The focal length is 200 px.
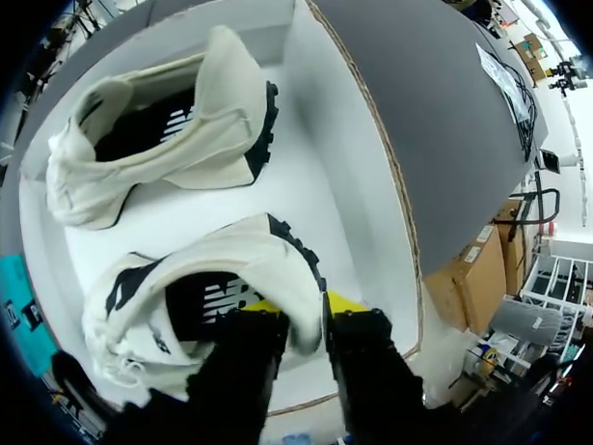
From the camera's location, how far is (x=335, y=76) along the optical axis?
10.3cm

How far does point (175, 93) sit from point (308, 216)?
0.537 feet

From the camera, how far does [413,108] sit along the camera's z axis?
8.23 inches

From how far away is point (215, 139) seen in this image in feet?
0.346

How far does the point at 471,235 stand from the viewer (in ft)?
0.794

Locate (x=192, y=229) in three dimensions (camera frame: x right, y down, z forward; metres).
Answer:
(-0.099, 0.007, 0.175)

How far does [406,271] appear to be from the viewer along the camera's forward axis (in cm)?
11.2

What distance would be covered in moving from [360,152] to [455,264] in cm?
125.2

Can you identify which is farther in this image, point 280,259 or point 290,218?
point 290,218

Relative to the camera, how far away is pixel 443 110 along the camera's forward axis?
219 mm

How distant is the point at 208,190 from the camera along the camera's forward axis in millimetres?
176

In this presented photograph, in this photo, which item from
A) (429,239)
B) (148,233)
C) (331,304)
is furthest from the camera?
(429,239)

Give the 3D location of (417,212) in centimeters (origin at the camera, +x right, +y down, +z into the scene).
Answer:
(14.6, -1.1, 21.6)

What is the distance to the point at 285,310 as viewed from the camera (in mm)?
88

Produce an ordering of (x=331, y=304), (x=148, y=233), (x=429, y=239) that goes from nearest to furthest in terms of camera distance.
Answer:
1. (x=331, y=304)
2. (x=148, y=233)
3. (x=429, y=239)

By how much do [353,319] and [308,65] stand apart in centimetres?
17.5

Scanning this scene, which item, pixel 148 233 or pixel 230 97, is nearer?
pixel 230 97

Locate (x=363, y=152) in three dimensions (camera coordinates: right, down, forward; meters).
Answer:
(0.041, -0.043, 0.115)

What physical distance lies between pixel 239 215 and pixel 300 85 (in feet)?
0.441

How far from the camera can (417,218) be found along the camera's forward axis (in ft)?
0.712

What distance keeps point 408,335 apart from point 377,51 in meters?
0.342

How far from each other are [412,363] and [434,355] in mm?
311

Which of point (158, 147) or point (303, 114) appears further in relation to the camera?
point (303, 114)
